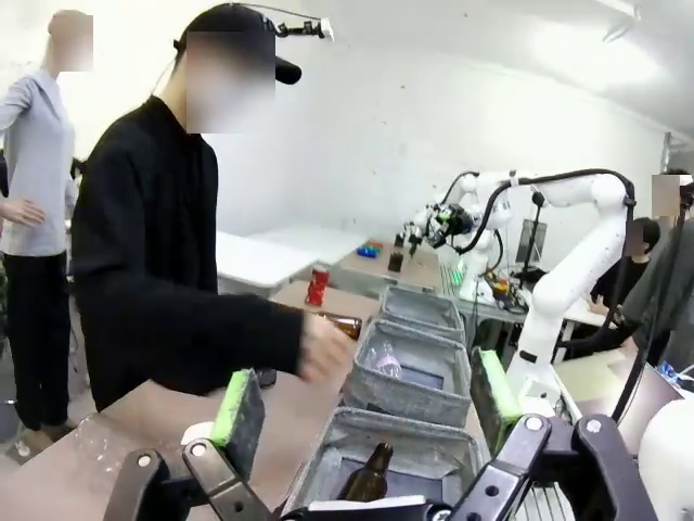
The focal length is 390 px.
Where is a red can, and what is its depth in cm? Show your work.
Location: (321, 276)
Edges: (313, 305), (322, 267)
Size in pixels = sqrt((322 - 313)^2 + (305 - 267)^2) = 39 px
Actual size: about 11.9 cm
Depth = focal length * actual size / size in pixels = 390 * 11.9 / 39 = 119.0 cm
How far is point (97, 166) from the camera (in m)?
0.495
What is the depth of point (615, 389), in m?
0.983
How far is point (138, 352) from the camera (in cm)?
45.1
